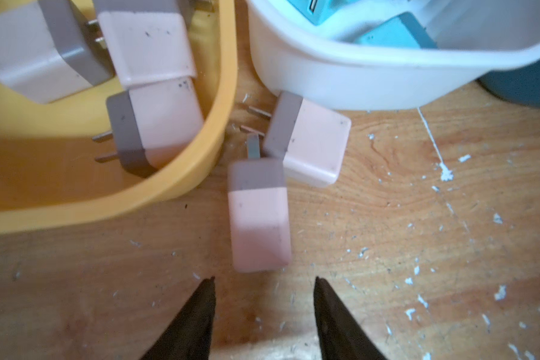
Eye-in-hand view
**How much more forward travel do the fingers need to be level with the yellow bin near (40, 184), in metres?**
About 0.040 metres.

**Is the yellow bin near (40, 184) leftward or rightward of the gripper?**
Left, judging by the image.

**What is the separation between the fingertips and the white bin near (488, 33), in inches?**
roughly 7.4 inches

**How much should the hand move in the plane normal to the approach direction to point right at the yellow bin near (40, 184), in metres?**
Move the gripper 0.128 metres left and 0.029 metres up.

